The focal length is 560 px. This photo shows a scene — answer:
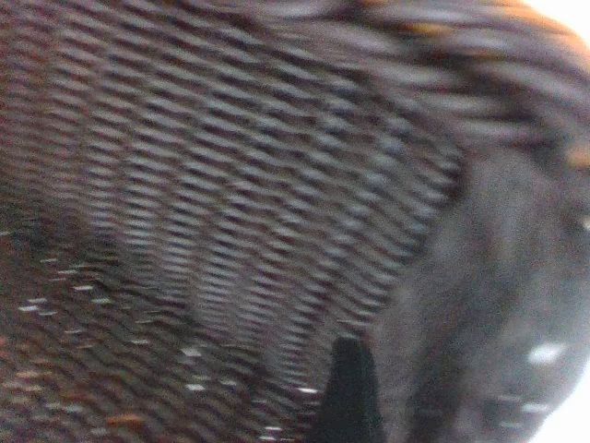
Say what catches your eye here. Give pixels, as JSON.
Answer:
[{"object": "black weave", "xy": [230, 212]}]

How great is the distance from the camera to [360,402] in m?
0.095

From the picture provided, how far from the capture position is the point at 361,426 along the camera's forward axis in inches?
3.48

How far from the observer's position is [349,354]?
112 mm

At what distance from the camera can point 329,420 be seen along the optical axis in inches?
3.55

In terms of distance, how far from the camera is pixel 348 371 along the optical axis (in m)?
0.105

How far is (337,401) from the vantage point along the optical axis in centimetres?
9.5

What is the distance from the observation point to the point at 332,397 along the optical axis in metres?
0.097

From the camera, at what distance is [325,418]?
0.298ft
